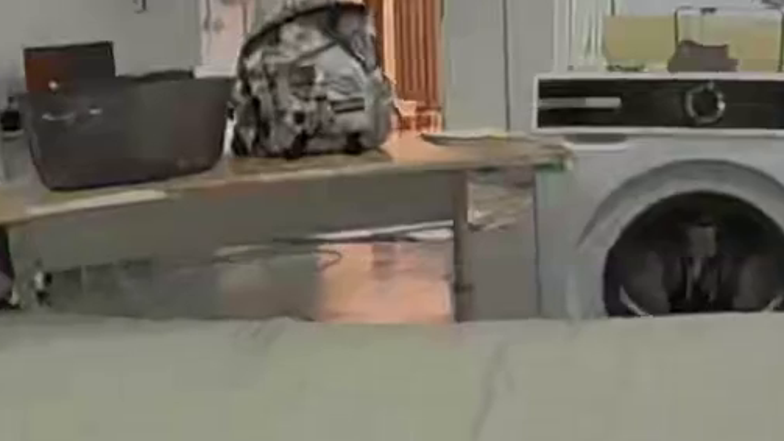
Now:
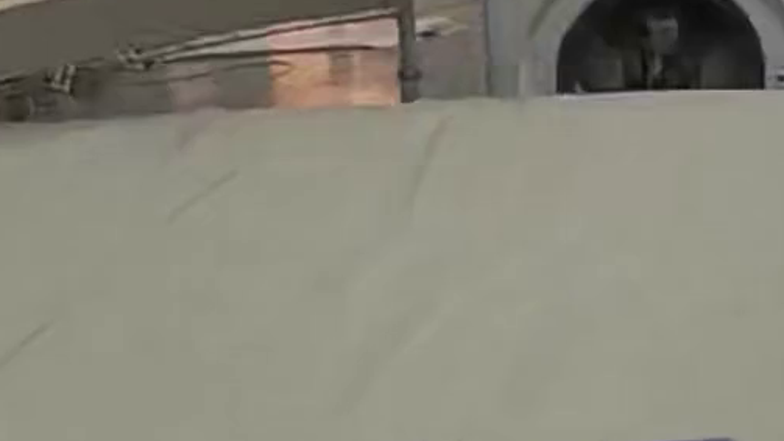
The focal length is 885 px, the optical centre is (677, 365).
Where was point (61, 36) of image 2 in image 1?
[138, 233]
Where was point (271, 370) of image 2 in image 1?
out of view
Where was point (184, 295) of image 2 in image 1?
out of view
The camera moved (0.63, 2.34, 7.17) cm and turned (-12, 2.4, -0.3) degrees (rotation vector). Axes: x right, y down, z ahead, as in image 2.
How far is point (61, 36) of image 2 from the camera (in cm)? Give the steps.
Match in image 1: (138, 233)
Lens distortion: too large to triangulate
Estimated depth ≈ 93.2 cm
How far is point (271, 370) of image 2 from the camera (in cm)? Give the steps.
Match in image 1: out of view, so can't triangulate
Estimated depth ≈ 41.2 cm
